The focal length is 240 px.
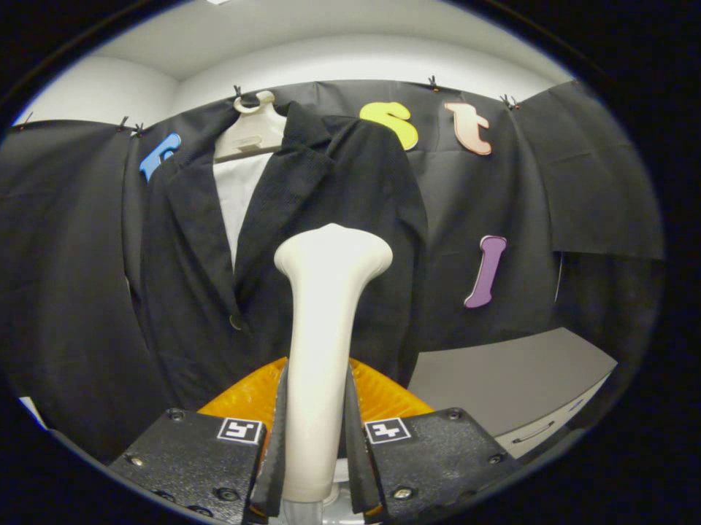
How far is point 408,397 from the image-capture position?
0.089 meters

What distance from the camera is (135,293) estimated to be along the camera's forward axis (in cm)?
65.5

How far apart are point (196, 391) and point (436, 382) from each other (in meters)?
0.402

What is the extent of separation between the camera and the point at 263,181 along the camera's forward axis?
24.0cm

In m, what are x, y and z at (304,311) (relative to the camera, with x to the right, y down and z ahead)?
(-0.025, 0.031, 0.126)

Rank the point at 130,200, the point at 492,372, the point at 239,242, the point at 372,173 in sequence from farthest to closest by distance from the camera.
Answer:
the point at 130,200 > the point at 492,372 > the point at 372,173 > the point at 239,242

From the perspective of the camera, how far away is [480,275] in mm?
755

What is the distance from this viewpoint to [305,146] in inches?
9.62

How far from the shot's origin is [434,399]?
303mm

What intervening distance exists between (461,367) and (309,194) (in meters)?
0.444

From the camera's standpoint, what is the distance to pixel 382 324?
246 millimetres

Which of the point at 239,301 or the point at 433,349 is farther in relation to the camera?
the point at 433,349

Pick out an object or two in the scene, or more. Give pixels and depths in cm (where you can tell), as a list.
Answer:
- garment steamer (324, 343): 11.5 cm
- black jacket (196, 292): 24.0 cm
- grey desk (503, 383)
- pale hanger (251, 131)
- drawer handle (532, 432)

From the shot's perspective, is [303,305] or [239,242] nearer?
[303,305]

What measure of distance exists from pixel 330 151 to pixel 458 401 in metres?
0.459

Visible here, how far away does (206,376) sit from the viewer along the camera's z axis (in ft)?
0.786

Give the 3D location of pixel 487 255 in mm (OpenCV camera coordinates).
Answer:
(495, -30, 740)

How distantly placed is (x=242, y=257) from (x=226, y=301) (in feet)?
0.202
